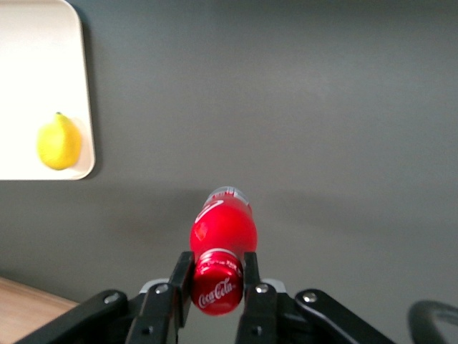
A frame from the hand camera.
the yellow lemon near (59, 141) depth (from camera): 393 millimeters.
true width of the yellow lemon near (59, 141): 69 millimeters.
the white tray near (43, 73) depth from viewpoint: 407 millimeters.
